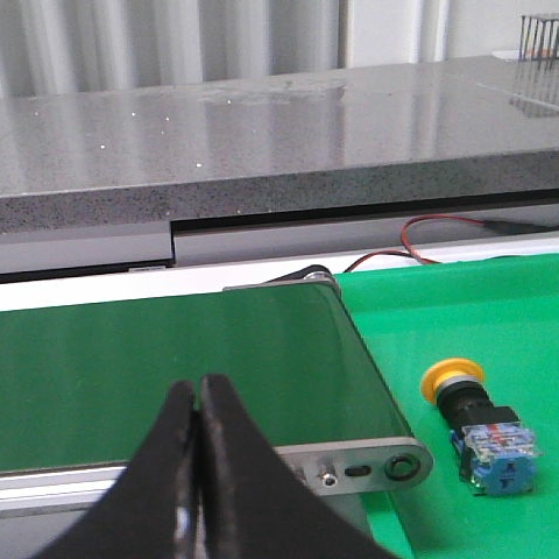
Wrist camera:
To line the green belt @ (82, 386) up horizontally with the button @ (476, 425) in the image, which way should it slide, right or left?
Right.
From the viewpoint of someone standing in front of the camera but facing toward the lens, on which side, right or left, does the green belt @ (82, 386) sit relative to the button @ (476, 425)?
Right.
